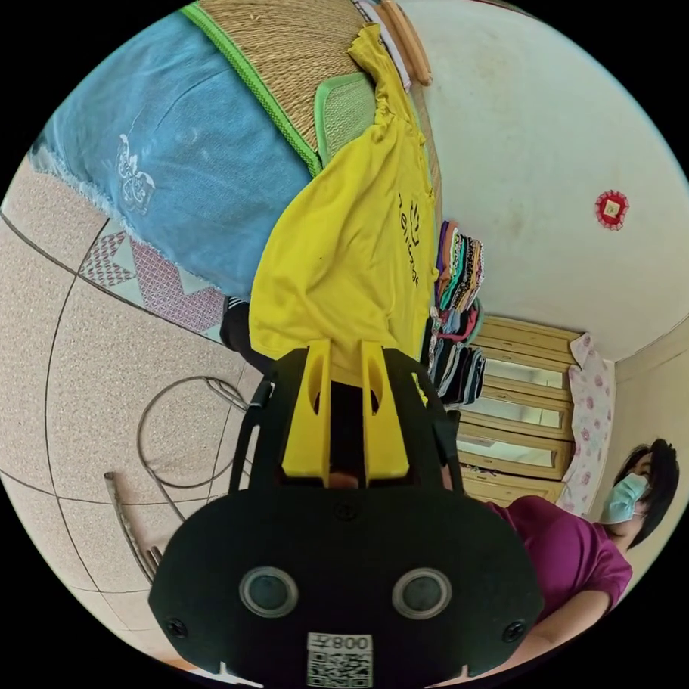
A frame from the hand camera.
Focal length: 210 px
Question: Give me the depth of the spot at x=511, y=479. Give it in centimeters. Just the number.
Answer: 152.1

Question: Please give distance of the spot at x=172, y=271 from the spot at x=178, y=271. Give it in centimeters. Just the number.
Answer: 2.4

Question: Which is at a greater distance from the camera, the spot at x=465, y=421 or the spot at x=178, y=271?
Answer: spot at x=465, y=421

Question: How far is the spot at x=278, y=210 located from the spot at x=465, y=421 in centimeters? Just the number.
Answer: 248.8

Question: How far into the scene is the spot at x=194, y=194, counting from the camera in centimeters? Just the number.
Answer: 16.2

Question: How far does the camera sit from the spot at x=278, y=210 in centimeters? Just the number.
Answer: 19.8

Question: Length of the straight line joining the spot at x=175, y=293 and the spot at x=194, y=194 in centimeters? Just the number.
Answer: 62.7

